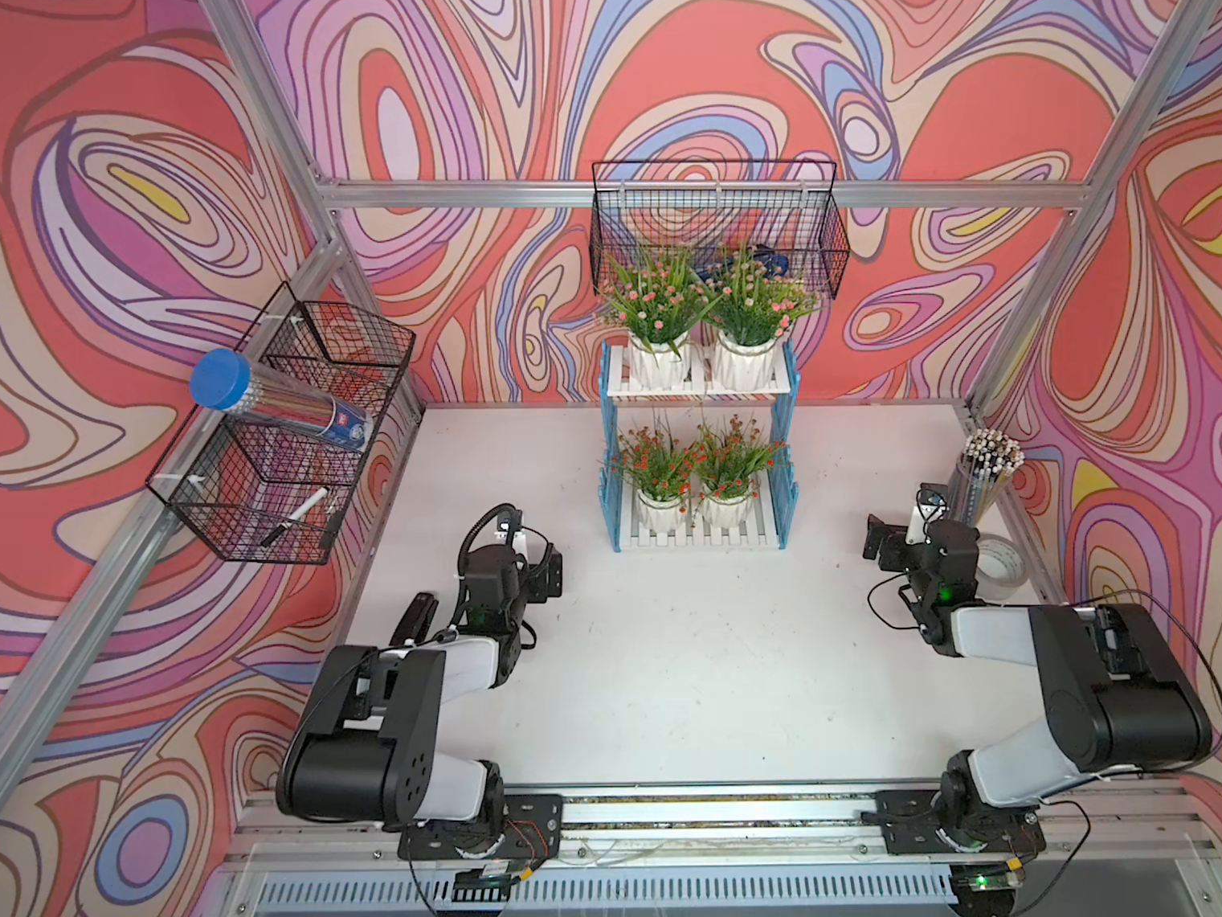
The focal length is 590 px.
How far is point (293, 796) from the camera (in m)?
0.426
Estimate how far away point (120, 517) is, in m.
0.600
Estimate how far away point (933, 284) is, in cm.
106.2
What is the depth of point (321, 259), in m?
0.907
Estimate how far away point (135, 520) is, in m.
0.600
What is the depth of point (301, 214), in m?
0.899
